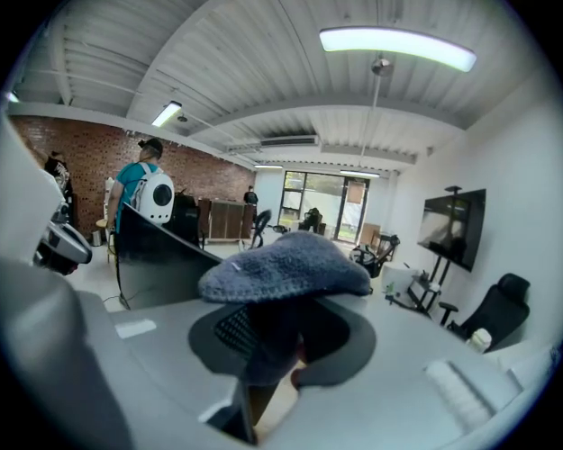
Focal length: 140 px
- Tell which is farther away: the surface at column 307, row 220 or the surface at column 267, row 127.
- the surface at column 307, row 220
- How much more depth does the surface at column 231, row 224 have than the surface at column 348, row 126?
- 0.95 m
- Compared with the surface at column 372, row 196, is the surface at column 198, row 127 closer to the camera?
- yes
- What's the range from the camera to the surface at column 253, row 110?
- 1.93 m
- Give me the direct distance from the surface at column 231, row 224 to the surface at column 198, row 127.
- 2.63 m
